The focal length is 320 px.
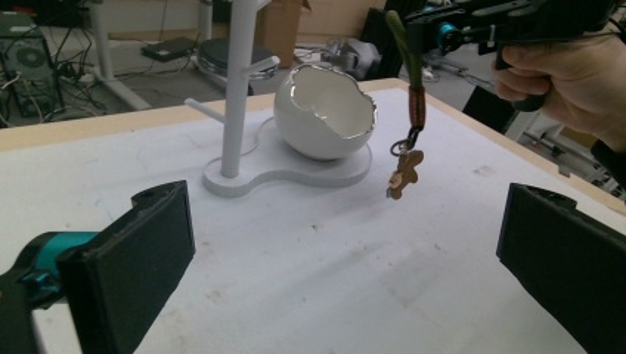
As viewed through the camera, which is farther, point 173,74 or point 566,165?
point 566,165

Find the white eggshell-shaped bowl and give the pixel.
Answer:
(325, 111)

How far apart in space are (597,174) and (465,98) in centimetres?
118.8

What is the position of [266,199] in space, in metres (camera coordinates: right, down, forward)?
(-0.054, 0.026, 0.371)

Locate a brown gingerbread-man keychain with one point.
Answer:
(405, 171)

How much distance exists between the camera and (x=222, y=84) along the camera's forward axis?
6.712ft

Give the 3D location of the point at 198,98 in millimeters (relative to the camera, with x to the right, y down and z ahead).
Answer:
(-661, -456, 1842)

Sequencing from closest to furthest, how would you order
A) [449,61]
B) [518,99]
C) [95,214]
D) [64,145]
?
1. [518,99]
2. [95,214]
3. [64,145]
4. [449,61]

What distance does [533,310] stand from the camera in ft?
1.081

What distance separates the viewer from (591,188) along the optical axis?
602 mm

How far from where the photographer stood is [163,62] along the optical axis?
2.109 metres

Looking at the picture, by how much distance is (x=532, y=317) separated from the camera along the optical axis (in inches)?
12.66

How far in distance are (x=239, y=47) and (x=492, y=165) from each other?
0.491m

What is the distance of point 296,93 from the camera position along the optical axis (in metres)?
0.425

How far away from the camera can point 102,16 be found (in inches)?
59.31

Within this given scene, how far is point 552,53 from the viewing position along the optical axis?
0.765 feet

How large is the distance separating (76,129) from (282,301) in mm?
362

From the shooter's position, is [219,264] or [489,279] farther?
[489,279]

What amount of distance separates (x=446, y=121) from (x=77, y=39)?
2.300m
